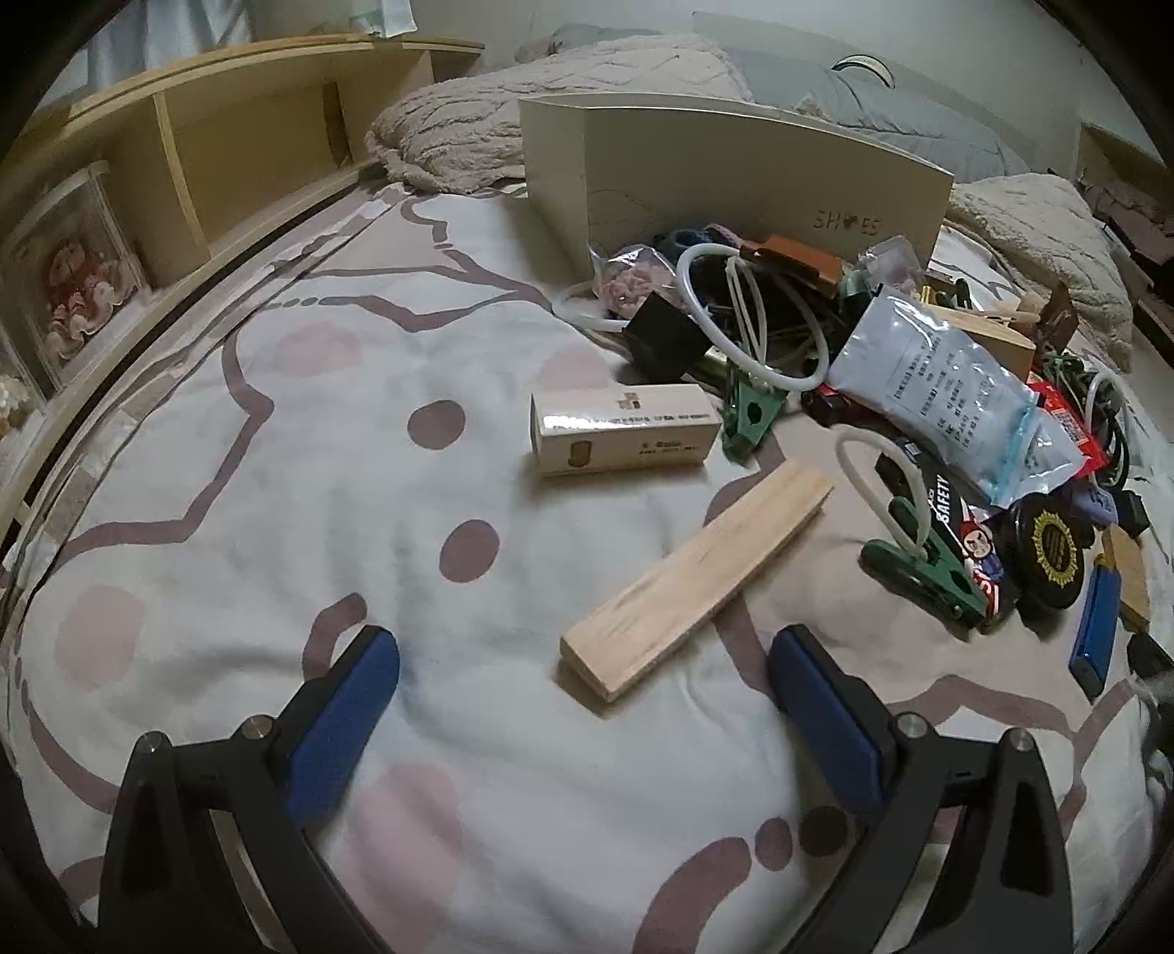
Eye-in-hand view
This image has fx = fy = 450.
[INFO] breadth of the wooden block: 0.7 inches
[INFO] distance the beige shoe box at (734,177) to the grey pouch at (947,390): 6.2 inches
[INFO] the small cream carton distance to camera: 5.0 inches
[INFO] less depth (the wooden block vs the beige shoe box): the wooden block
